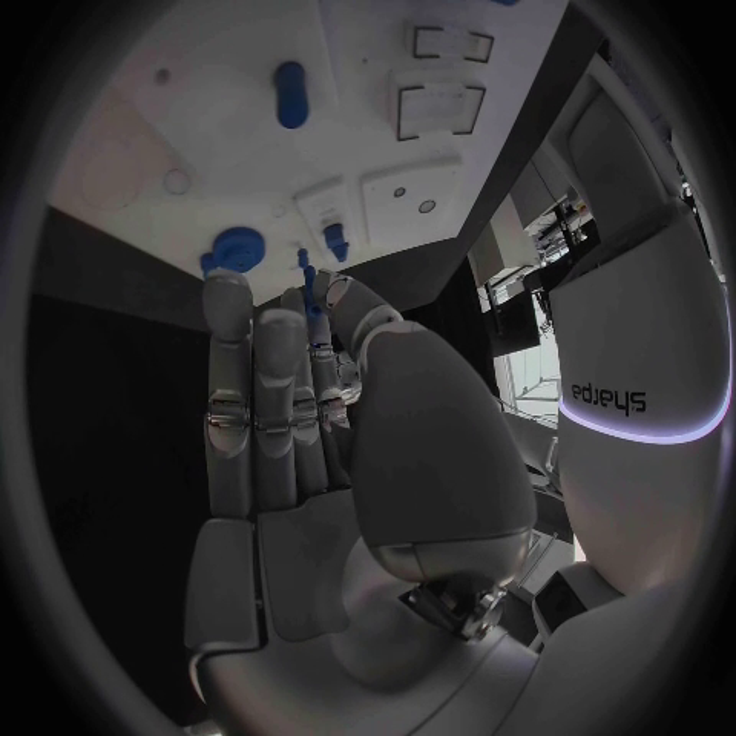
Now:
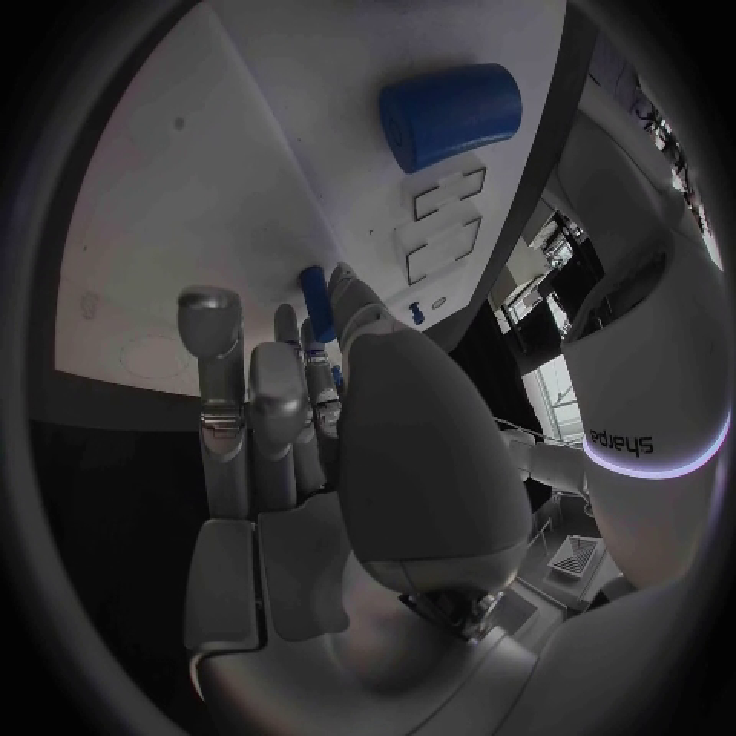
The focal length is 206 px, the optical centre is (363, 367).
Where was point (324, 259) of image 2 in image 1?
[307, 62]
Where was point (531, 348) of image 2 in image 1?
[506, 332]
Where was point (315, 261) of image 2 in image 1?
[297, 59]
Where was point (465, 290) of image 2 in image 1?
[456, 211]
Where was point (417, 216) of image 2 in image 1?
[416, 55]
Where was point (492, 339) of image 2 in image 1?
[471, 312]
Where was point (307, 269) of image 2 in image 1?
[287, 66]
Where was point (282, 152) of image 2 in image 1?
out of view
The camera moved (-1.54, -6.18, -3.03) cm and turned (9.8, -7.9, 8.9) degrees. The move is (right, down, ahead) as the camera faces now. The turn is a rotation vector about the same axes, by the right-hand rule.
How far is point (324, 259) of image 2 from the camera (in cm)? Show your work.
Match in image 1: (307, 62)
Lens distortion: too large to triangulate
Depth ≈ 11.7 cm
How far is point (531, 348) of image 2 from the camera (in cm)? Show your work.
Match in image 1: (506, 332)
Lens distortion: too large to triangulate
Depth ≈ 125.6 cm
